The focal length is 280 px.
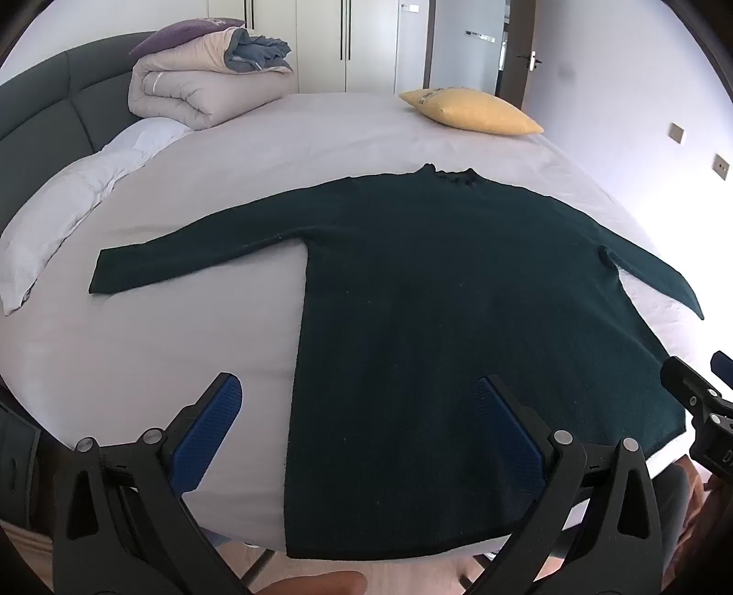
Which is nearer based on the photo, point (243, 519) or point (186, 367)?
point (243, 519)

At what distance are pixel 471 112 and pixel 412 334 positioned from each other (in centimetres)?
94.7

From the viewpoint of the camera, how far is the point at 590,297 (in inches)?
13.94

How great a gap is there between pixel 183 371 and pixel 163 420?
0.224ft

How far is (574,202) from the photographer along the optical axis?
2.036ft

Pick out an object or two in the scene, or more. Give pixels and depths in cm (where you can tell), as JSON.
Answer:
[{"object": "white duvet", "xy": [69, 205]}, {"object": "dark green long-sleeved sweater", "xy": [435, 330], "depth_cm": 32.6}, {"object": "dark headboard", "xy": [41, 119]}, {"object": "bed sheet", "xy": [183, 343], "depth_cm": 31.4}, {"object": "yellow pillow", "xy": [472, 112], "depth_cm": 82.1}, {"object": "folded quilt", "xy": [202, 87]}]

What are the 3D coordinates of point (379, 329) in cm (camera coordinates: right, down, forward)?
(2.4, 3.8, 32.7)

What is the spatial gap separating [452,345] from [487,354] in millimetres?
45

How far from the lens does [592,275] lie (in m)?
0.388

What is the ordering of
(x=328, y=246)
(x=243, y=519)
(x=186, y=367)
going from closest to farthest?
(x=243, y=519) → (x=186, y=367) → (x=328, y=246)

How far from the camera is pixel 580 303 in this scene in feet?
1.139

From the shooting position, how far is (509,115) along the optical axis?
0.832 metres

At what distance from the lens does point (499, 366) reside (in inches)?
11.53

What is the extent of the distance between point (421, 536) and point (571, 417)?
218 mm

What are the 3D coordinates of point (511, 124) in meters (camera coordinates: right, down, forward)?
(0.606, -0.682, 0.848)

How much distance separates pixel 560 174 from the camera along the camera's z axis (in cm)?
73.2

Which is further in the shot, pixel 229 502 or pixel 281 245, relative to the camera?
pixel 281 245

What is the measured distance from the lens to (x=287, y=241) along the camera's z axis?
1.434 ft
